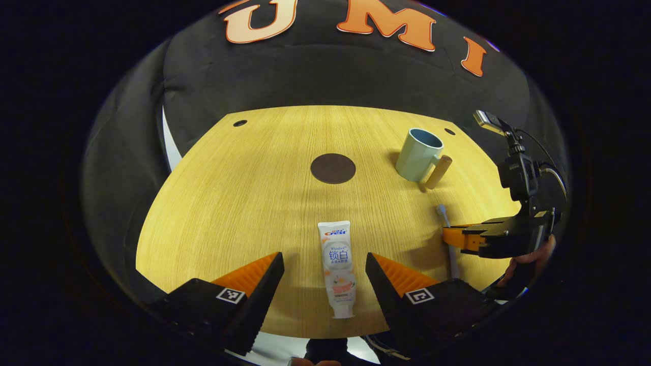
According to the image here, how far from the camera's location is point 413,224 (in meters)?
0.28

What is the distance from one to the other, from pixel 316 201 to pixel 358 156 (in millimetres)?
185

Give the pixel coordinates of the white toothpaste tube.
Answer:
(337, 266)

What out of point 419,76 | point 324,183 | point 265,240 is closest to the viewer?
point 265,240

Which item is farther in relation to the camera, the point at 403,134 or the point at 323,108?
the point at 323,108

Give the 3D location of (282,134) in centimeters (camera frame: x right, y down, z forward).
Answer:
(-13.3, -18.3, 47.9)

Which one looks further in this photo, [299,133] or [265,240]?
[299,133]

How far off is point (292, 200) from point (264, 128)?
1.153 ft

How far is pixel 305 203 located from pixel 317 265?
13.9cm

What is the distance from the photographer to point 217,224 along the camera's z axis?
278 mm

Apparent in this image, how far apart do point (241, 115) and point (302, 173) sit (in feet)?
1.67

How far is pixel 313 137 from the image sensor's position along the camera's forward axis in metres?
0.47

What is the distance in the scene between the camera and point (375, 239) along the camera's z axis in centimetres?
26.8

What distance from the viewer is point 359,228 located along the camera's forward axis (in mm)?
283

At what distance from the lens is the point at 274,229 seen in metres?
0.28

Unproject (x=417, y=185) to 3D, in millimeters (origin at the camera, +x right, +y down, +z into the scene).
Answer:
(223, -1, 347)

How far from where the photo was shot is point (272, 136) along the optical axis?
18.66 inches

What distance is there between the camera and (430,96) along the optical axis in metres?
0.52
